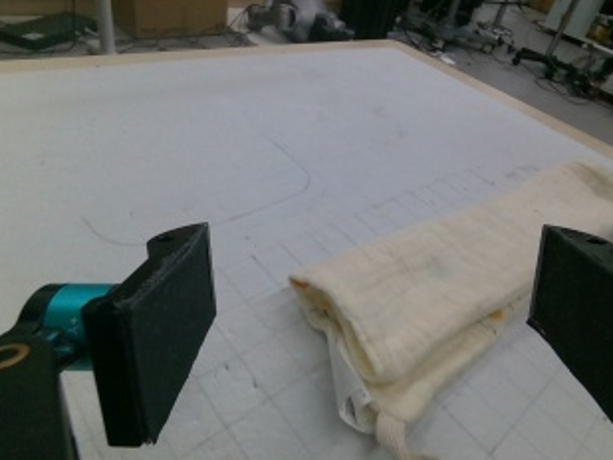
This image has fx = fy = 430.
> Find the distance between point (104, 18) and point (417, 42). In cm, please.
They're about 225.9 cm apart.
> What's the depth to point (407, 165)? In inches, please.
It's 13.6 in away.
